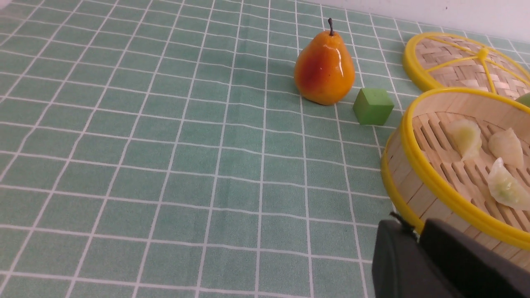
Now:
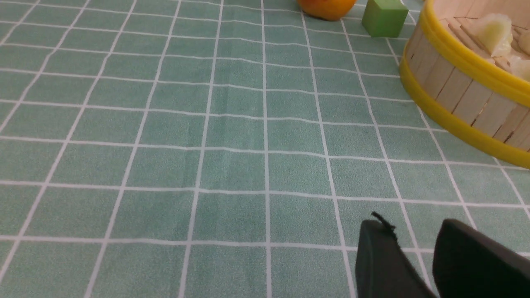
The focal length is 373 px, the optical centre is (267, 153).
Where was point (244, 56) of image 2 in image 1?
[246, 145]
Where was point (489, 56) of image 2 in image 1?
[460, 159]
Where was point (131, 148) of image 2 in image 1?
[145, 243]
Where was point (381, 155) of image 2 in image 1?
[356, 256]
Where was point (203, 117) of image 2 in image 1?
[207, 211]
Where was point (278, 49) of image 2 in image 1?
[276, 139]
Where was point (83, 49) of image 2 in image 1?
[107, 134]
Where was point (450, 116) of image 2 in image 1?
[418, 220]
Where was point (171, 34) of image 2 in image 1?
[183, 119]
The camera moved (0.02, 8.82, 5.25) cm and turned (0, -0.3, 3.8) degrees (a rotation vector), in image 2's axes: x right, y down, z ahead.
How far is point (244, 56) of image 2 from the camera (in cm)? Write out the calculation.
Same point in image 1: (246, 145)
Lens distortion: small
With the camera's turn undone = (246, 145) rotated by (0, 0.3, -3.8) degrees = (247, 146)
Disparity in y = 146 - 56 = 90 px
Pixels from centre = 146 - 153 = -7 px
Depth = (focal length × move down - pixels from centre × move ahead) / disparity = (373 × 8.82 - (-7) × 5.25) / 90 = (3289.86 - (-36.75)) / 90 = 3326.61 / 90 = 37.0 cm
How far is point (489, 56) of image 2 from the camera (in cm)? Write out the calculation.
Same point in image 1: (460, 159)
Lens distortion: small
With the camera's turn undone = (460, 159) rotated by (0, 0.3, -3.8) degrees = (462, 146)
Disparity in y = 146 - 56 = 90 px
Pixels from centre = 146 - 153 = -7 px
Depth = (focal length × move down - pixels from centre × move ahead) / disparity = (373 × 8.82 - (-7) × 5.25) / 90 = (3289.86 - (-36.75)) / 90 = 3326.61 / 90 = 37.0 cm
